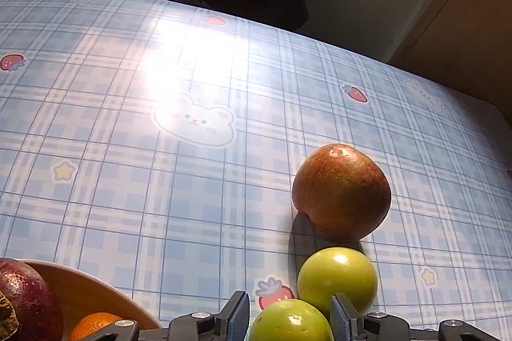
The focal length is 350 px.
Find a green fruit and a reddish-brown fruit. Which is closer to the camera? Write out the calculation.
Green fruit: at (290, 340), depth ~ 15.5 cm
Reddish-brown fruit: at (340, 189), depth ~ 20.6 cm
Depths: 15.5 < 20.6
Answer: green fruit
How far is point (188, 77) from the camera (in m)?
0.276
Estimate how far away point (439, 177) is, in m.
0.339
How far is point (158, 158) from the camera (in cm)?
22.6
